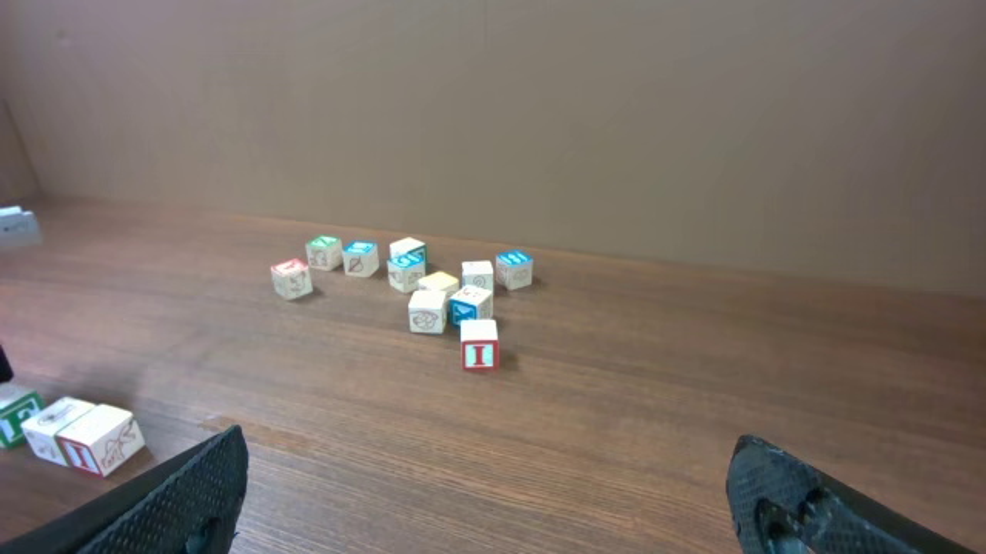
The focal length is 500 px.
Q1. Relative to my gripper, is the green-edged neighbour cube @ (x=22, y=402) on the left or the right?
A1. Left.

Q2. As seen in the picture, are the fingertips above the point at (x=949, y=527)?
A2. Yes.

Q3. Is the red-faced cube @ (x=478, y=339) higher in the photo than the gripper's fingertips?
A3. Yes.

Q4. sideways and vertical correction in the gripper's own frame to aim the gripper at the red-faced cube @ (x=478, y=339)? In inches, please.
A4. 0.4 inches to the left, 5.6 inches down.

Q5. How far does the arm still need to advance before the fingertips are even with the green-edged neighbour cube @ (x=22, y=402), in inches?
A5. 7.9 inches.

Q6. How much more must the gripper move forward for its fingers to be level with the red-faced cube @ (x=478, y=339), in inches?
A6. 10.7 inches.

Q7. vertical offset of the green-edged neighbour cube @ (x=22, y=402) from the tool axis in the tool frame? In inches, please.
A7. 5.9 inches down.

